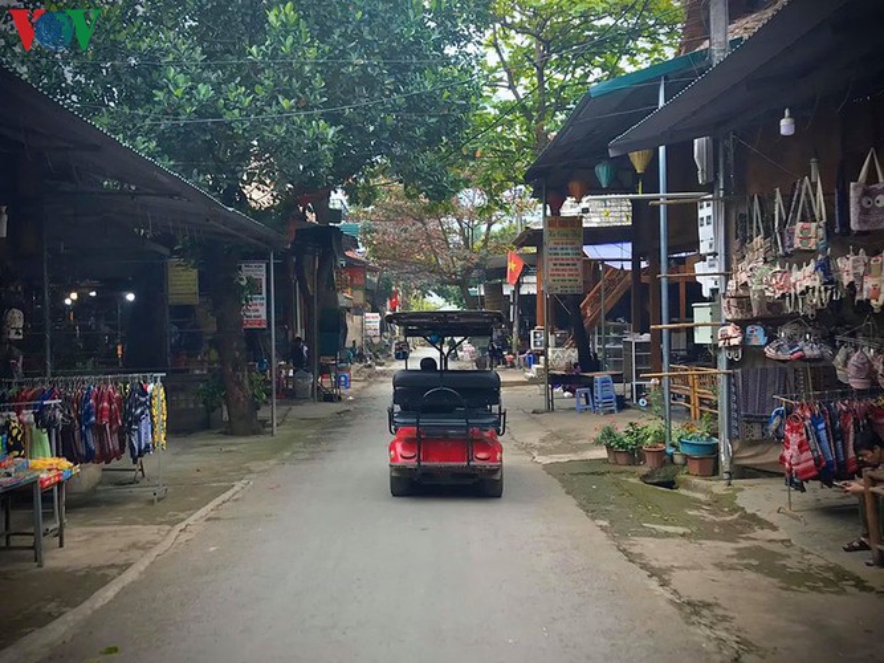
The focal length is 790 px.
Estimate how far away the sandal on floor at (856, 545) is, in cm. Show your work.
Edges: (842, 547), (869, 544)
Actual size: about 24.1 cm
Size in pixels = sqrt((869 - 842)^2 + (547 - 544)^2) = 27 px
Depth = focal length * actual size / size in pixels = 790 * 24.1 / 27 = 705.1 cm
